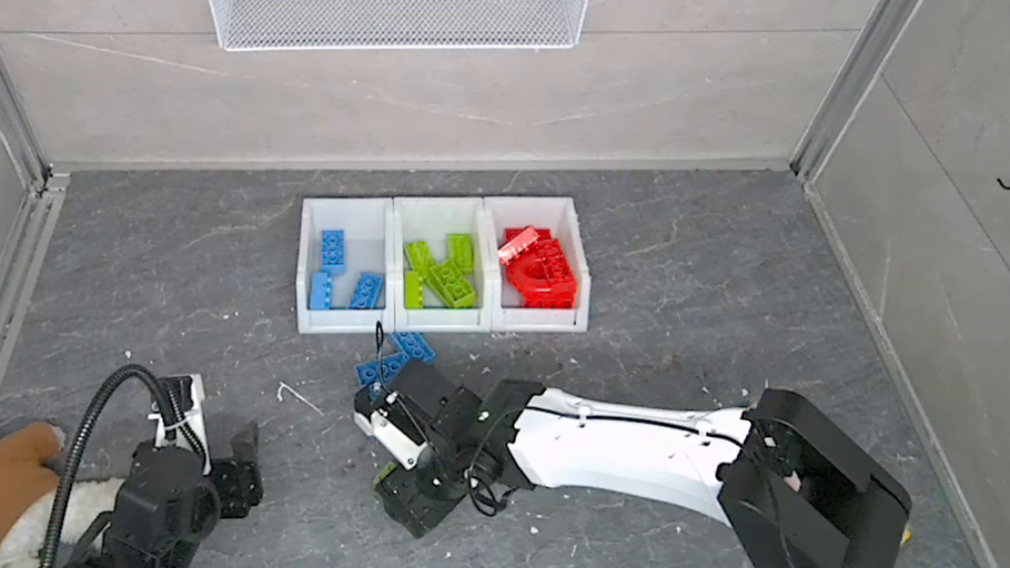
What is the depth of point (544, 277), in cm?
104.9
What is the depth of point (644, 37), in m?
1.10
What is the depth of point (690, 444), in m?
0.53
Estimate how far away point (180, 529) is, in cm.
64.2
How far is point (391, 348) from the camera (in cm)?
101.7
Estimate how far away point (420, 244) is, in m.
1.12
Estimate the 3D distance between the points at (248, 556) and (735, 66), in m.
0.90
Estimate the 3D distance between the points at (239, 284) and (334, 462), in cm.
29.1
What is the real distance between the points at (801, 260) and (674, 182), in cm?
20.6
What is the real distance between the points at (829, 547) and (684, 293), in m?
0.64
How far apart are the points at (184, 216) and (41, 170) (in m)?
0.26
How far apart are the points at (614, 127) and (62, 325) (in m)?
0.83
